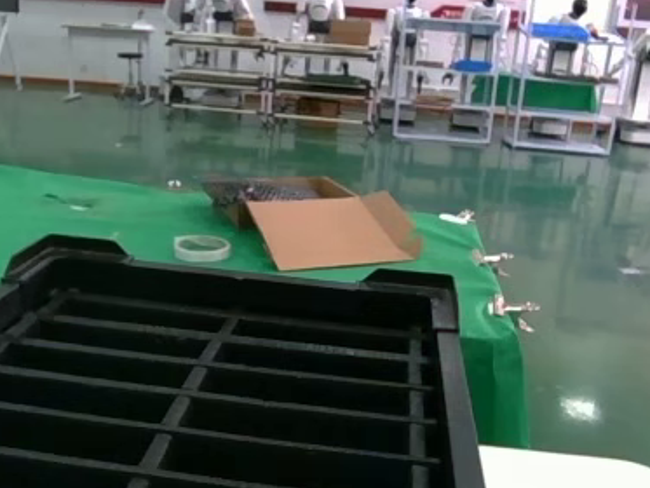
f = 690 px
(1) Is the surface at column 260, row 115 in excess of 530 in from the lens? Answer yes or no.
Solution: no
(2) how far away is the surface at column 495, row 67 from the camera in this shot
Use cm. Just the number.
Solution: 610
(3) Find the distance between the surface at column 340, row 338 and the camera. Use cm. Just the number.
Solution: 51
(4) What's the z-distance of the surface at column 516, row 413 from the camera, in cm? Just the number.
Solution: 92
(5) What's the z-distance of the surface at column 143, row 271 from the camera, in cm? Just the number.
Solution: 54
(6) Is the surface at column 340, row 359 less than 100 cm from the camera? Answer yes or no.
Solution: yes
